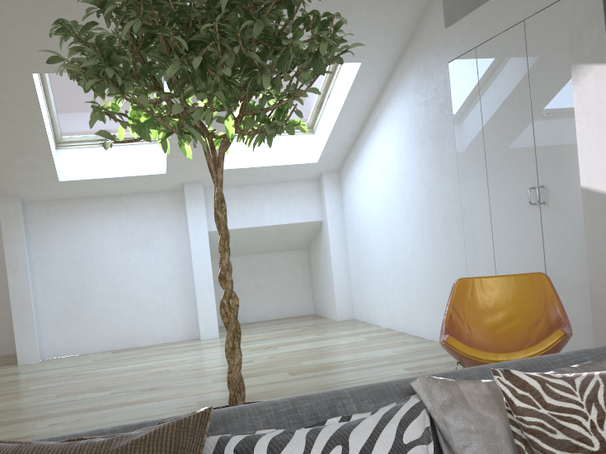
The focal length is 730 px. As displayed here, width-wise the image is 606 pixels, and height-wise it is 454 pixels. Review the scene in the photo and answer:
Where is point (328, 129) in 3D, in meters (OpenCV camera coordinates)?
(0.27, -1.00, 7.59)

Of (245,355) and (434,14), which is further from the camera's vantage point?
(245,355)

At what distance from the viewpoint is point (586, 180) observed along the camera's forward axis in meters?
3.86

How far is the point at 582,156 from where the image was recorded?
3.88 meters

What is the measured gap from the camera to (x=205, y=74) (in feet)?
6.05

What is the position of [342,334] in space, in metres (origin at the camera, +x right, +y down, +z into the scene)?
(0.40, 1.08, 7.26)

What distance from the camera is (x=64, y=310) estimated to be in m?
7.80

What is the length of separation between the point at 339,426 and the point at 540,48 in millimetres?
3538

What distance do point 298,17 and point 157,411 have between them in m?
3.46

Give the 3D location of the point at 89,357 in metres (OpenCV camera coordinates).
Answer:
(-2.19, 1.34, 7.57)

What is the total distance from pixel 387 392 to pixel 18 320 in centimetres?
659

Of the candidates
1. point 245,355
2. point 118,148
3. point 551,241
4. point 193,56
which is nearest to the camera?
point 193,56

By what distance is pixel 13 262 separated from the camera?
754cm

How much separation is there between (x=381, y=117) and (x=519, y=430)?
575 cm

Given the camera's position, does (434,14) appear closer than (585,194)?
No

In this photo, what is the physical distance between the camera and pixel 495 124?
5.03 m

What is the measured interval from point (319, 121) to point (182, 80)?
5.91m

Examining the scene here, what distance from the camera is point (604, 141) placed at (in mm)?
3692

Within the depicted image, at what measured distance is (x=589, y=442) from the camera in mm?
1411

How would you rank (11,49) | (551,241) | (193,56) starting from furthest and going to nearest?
(11,49)
(551,241)
(193,56)

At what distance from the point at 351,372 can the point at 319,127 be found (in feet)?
10.9

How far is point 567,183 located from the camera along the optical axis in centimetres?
428
